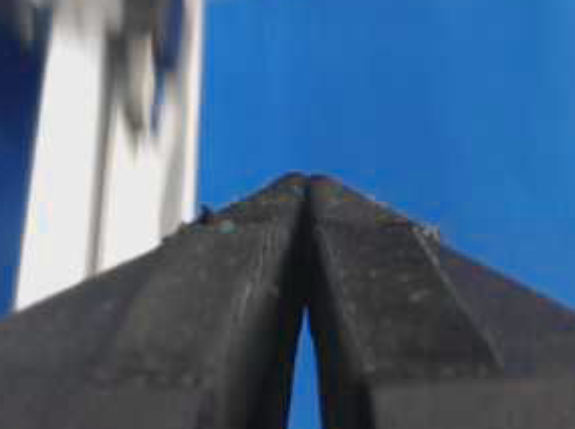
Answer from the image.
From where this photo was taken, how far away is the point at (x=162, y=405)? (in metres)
0.073 meters
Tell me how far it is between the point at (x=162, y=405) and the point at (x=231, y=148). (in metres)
0.200 meters
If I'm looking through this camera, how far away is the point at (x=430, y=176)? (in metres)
0.278 meters
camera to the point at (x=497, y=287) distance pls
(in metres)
0.098 meters
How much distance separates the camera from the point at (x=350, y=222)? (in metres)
0.127 meters
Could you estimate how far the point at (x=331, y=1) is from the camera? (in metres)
0.299 meters
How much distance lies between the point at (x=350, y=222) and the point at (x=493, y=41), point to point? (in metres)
0.186 meters
